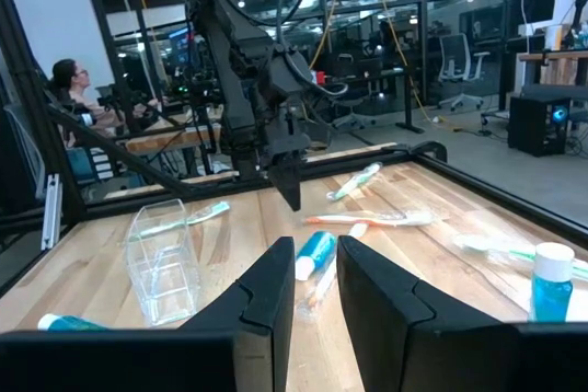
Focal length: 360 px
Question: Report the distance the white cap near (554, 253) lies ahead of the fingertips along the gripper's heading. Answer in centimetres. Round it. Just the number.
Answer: 12

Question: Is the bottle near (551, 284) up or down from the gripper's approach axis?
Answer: down

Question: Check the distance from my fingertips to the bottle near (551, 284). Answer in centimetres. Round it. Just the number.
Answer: 23

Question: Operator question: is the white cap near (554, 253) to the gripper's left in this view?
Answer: No

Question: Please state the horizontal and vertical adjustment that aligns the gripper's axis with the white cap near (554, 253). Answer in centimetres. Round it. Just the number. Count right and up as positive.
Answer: (18, -7)

